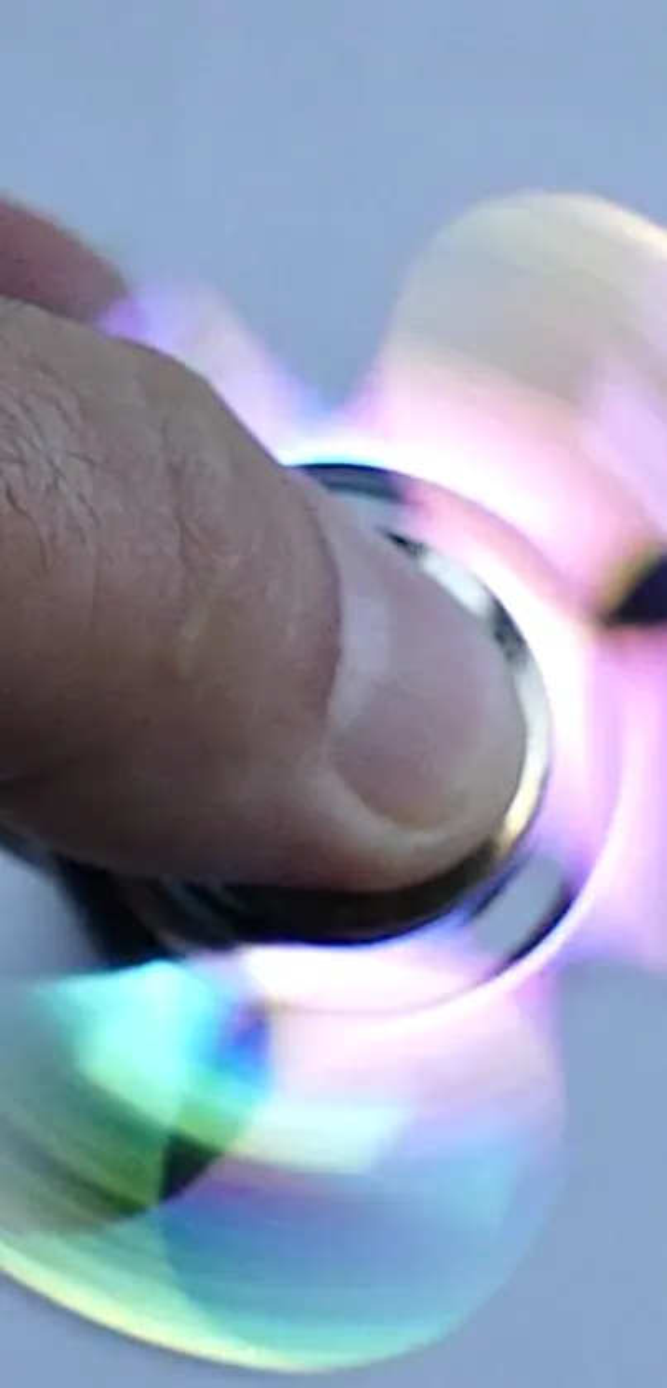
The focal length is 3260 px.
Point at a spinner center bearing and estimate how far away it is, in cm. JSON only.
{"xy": [444, 904], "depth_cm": 14.3}
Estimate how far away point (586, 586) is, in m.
0.149
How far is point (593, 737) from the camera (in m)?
0.146
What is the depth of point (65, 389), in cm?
11.7
